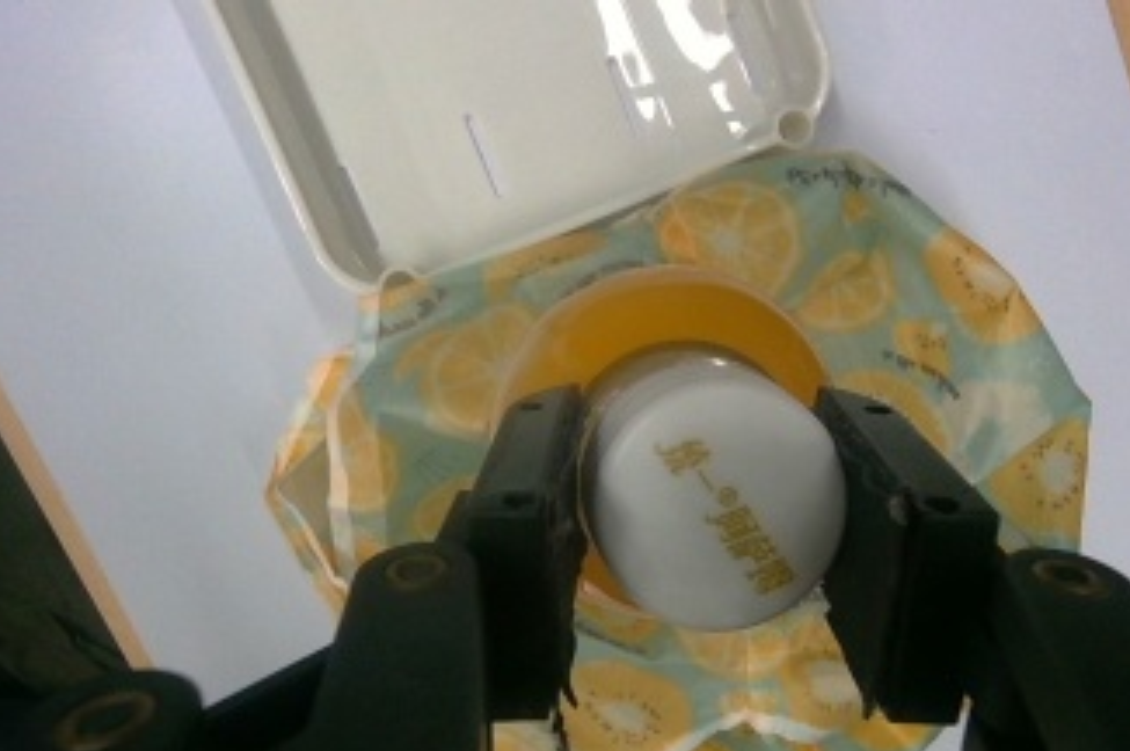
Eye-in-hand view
To pick up the white cap, how wide is it across? Answer in centimetres. -> about 3.1 cm
Camera-wise, the white cap or the white lid seen at [478, 123], which is closer? -> the white cap
